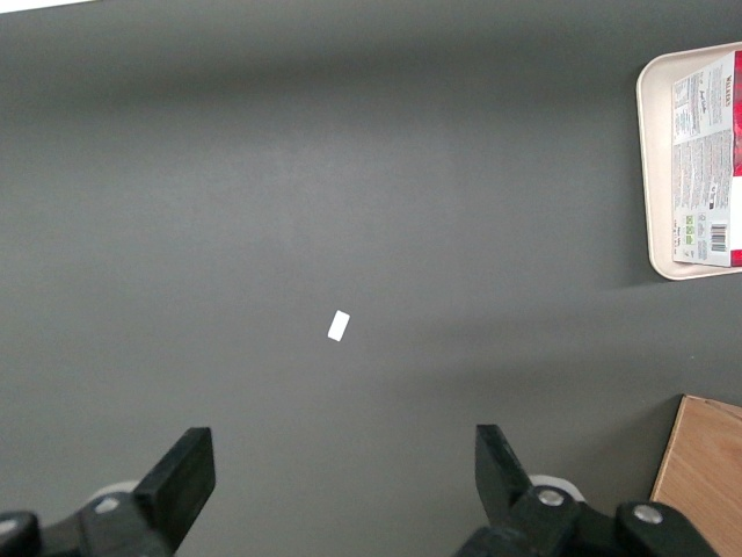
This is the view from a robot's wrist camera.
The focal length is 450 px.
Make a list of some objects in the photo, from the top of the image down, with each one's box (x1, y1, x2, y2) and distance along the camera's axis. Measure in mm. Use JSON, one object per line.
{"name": "beige plastic tray", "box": [636, 42, 742, 280], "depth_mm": 522}
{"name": "white and red box", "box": [671, 51, 742, 267], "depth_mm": 470}
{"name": "small white rectangle", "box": [328, 310, 350, 341], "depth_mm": 577}
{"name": "brown wooden block", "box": [652, 396, 742, 557], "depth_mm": 516}

